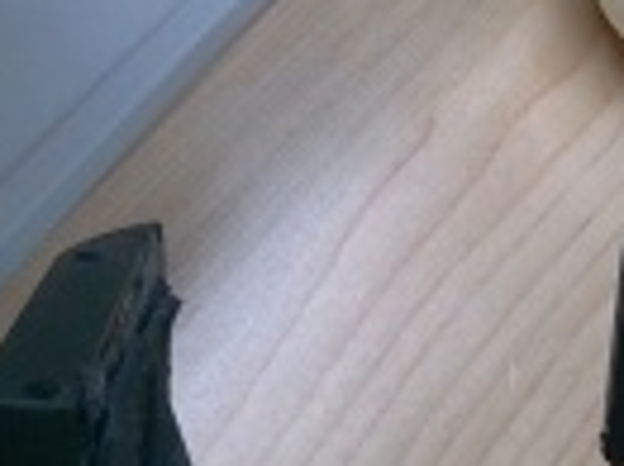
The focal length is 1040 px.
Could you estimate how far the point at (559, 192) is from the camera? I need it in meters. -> 0.244 m
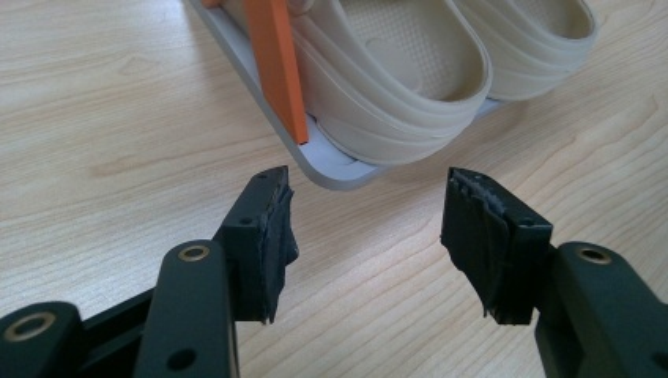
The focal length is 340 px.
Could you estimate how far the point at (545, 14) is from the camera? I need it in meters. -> 0.239 m
